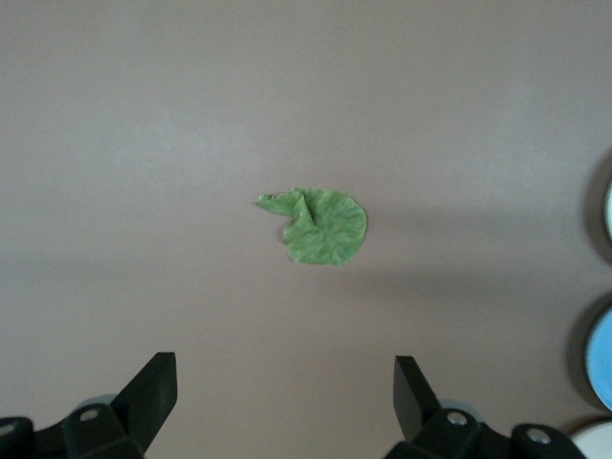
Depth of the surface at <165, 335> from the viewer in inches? 20.7 inches
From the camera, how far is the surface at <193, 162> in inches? 19.4 inches
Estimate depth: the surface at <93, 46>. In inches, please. 18.6 inches
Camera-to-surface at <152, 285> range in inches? 20.3 inches
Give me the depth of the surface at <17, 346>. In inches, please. 20.8 inches
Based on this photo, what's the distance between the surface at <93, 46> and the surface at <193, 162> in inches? 7.6 inches
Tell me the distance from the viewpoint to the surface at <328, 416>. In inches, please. 21.3 inches
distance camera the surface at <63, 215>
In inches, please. 19.8 inches
